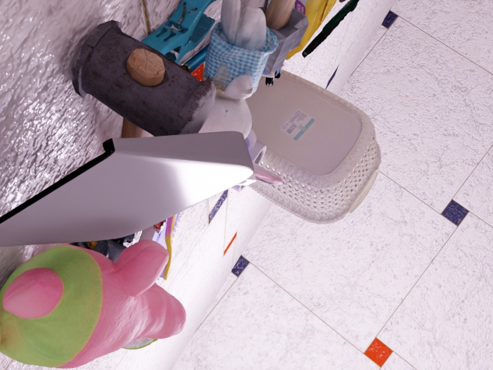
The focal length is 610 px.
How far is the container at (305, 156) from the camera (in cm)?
94.0
